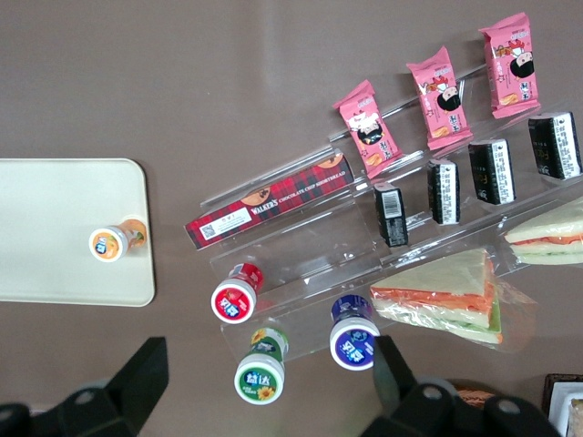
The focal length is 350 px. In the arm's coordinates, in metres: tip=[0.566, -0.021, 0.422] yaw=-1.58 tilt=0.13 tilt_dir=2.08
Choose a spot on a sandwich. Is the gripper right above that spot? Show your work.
Sandwich: at (448, 293)
Where the gripper would land: (319, 202)
Offset right in the picture ≈ 0.139 m
Offset up in the picture ≈ -0.060 m
Picture right, in the arm's axes = (cos(yaw), sin(yaw)) = (cos(-1.58), sin(-1.58)) = (-0.009, -1.000)
Picture up, in the arm's axes = (-sin(yaw), cos(yaw)) = (1.000, -0.009)
Move = offset right × picture right + offset up × picture up = 0.139 × (-0.009, -1.000) + (-0.060) × (1.000, -0.009) = (-0.061, -0.138) m
Target = tip + move = (0.566, -0.021) + (-0.061, -0.138) = (0.505, -0.159) m
Distance to move = √((-0.061)² + (-0.138)²) = 0.151 m
Lined up (within 0.02 m)? 0.151 ≥ 0.02, so no
